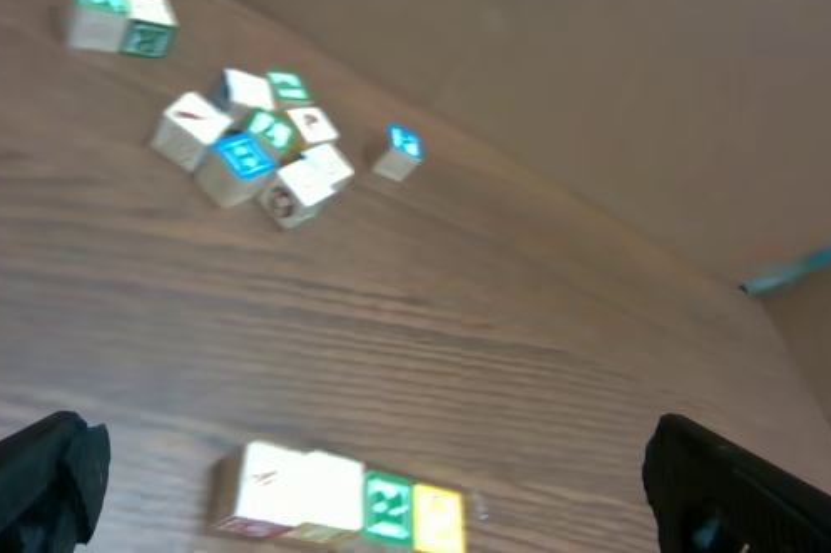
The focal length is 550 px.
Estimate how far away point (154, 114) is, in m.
0.35
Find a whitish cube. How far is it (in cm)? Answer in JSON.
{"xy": [193, 126], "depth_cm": 31.6}
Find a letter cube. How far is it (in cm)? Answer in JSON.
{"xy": [233, 171], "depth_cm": 31.6}
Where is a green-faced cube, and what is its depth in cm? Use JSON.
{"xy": [151, 17], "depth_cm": 34.7}
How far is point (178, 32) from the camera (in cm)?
40.6
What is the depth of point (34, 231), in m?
0.26
